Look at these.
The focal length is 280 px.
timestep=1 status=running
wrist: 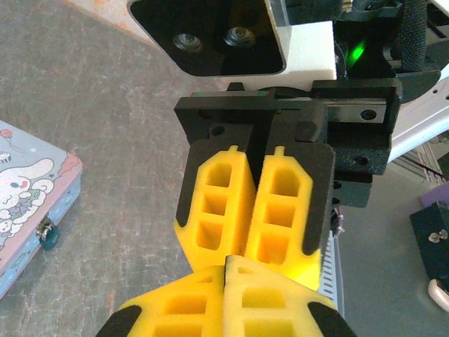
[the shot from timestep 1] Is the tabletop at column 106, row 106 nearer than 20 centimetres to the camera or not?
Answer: No.
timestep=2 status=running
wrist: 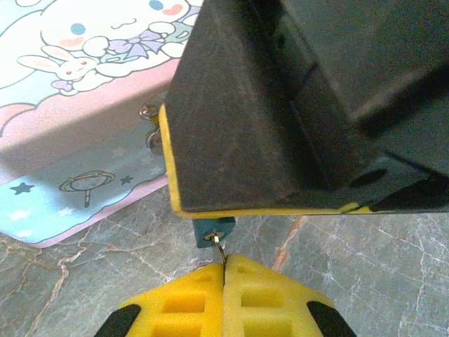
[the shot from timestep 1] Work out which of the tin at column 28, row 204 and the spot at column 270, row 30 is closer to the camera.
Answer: The spot at column 270, row 30.
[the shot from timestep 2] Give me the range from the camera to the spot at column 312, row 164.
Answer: 4.6 centimetres.
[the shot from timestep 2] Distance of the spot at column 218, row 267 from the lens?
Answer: 8.5 centimetres.
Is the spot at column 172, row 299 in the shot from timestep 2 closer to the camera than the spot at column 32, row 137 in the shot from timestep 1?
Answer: Yes.
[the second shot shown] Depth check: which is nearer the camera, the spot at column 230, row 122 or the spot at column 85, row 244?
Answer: The spot at column 230, row 122.
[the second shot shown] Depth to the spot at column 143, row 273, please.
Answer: 13.5 centimetres.
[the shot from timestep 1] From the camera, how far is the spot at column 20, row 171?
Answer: 31.4 centimetres.
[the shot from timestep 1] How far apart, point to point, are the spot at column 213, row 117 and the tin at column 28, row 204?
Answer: 27.4 centimetres.
